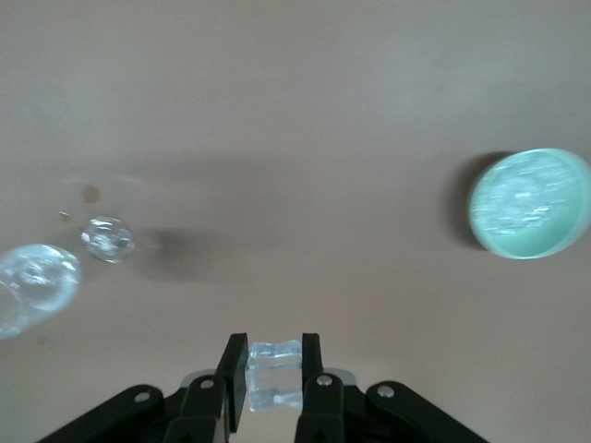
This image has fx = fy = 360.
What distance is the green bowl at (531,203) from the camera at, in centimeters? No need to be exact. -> 44 cm
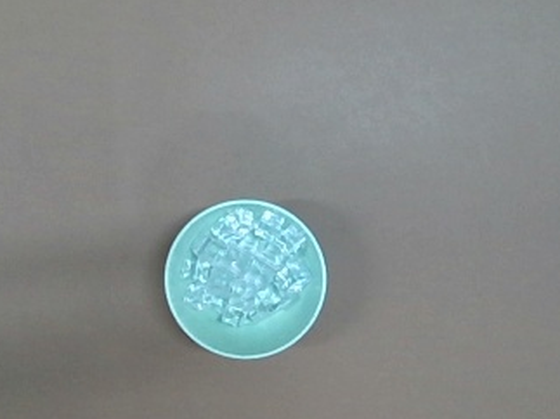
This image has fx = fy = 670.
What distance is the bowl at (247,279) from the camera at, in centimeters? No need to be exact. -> 58 cm
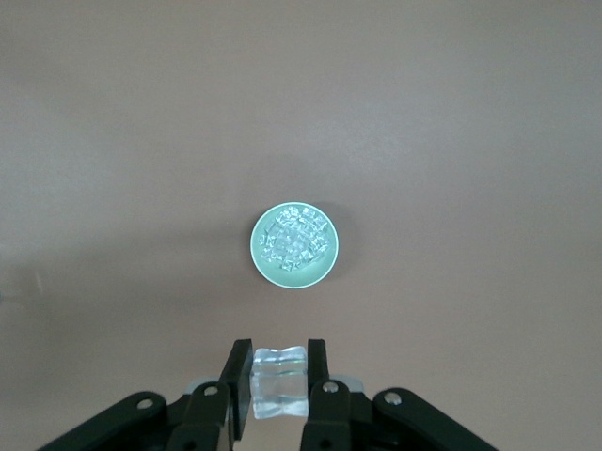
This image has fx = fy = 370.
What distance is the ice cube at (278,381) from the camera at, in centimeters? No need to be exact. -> 14 cm
